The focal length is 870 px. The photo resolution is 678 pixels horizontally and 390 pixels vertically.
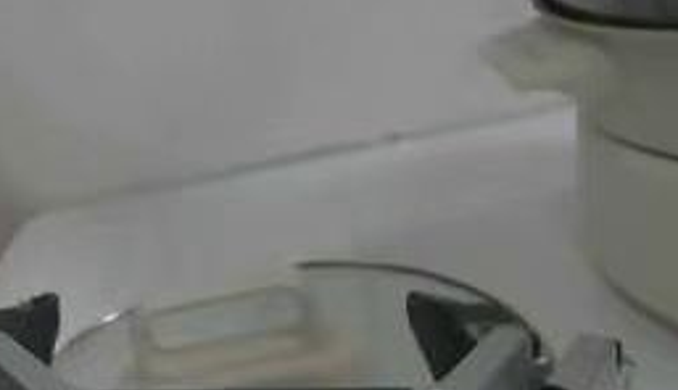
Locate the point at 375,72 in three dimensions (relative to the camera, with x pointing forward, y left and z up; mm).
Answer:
(747, -29, 104)

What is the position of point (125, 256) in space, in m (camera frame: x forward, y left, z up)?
(0.633, 0.158, -0.046)

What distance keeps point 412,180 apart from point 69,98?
307 mm

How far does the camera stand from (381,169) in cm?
70.0

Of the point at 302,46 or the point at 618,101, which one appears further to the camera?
the point at 302,46

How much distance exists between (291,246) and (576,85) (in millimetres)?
257

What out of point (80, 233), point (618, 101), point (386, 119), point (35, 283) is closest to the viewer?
point (618, 101)

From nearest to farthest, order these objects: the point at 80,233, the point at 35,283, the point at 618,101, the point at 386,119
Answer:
the point at 618,101 < the point at 35,283 < the point at 80,233 < the point at 386,119

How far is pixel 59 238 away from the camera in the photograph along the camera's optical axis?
694mm

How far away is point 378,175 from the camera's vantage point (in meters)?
0.696

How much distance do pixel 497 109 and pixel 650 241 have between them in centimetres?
36.9

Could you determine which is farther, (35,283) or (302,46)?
(302,46)

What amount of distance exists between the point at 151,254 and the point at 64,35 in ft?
0.743

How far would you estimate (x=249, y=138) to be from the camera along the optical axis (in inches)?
30.02

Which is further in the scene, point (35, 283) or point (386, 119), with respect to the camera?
point (386, 119)

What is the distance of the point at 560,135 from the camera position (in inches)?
27.63

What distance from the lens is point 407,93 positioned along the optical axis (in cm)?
75.5

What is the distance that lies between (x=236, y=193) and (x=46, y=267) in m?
0.167

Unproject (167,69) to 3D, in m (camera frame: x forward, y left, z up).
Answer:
(0.738, 0.149, 0.108)

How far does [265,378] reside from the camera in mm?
407

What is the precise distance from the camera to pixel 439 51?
743 millimetres

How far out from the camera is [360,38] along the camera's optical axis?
0.735m

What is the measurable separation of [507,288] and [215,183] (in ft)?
1.065
